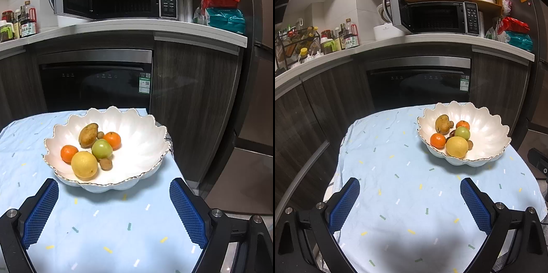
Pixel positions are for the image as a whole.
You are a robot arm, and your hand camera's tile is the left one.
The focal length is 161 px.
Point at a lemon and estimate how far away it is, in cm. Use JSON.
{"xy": [83, 165], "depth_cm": 30.7}
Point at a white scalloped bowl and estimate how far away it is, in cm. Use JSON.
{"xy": [137, 135], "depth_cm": 43.1}
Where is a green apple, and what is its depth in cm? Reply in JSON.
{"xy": [101, 148], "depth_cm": 35.6}
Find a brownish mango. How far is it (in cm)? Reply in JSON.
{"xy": [88, 134], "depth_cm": 40.9}
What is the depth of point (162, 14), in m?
0.555
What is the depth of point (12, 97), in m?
0.679
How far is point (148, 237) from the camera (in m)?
0.226
